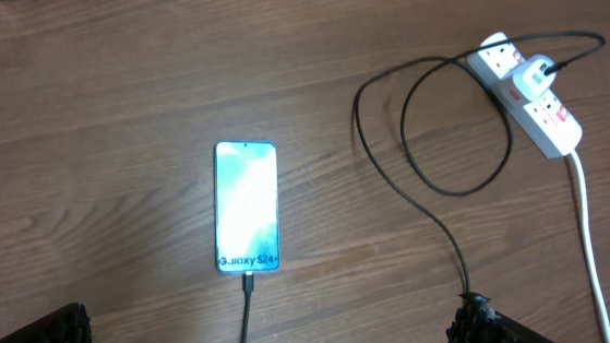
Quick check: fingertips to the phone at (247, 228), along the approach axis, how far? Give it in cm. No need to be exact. 30 centimeters
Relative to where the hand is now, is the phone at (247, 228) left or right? left
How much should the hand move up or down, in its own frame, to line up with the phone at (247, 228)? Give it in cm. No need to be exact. down: 15 centimeters
